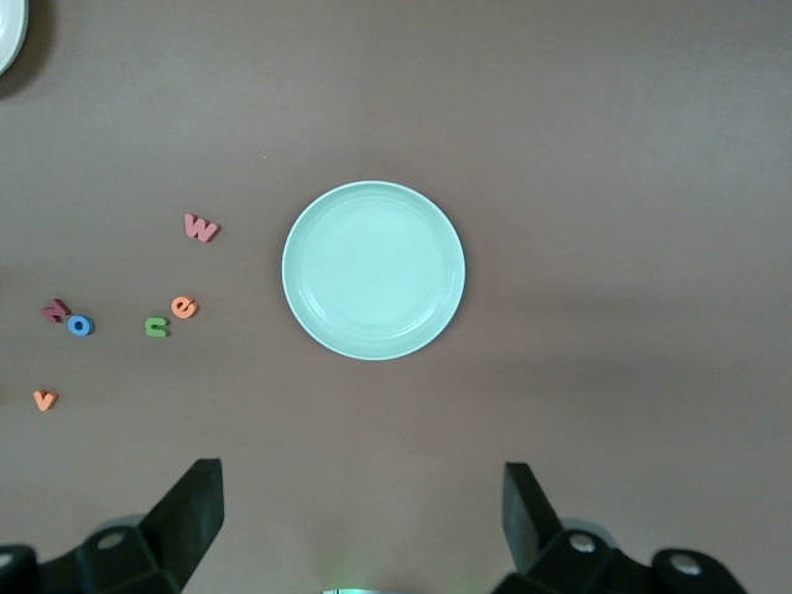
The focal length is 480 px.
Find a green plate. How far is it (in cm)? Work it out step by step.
Pixel: (373, 269)
Edge pixels: (281, 271), (465, 271)
Apparent size = 465 - 281 = 184 px
Physical size ≈ 20.0 cm
Distance from the camera = focal length × physical size / apparent size = 480 × 20.0 / 184 = 52.2 cm
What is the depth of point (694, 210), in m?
0.524
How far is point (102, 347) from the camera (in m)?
0.573
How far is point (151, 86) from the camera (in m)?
0.501
